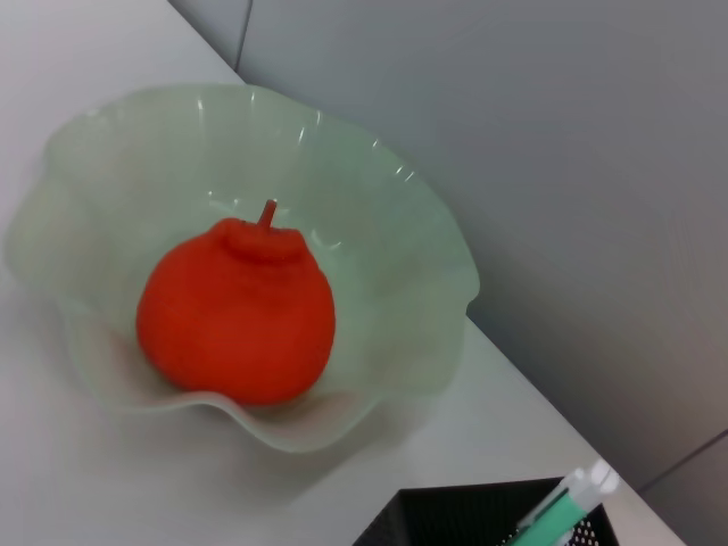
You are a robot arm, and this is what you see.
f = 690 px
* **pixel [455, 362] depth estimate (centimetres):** 33
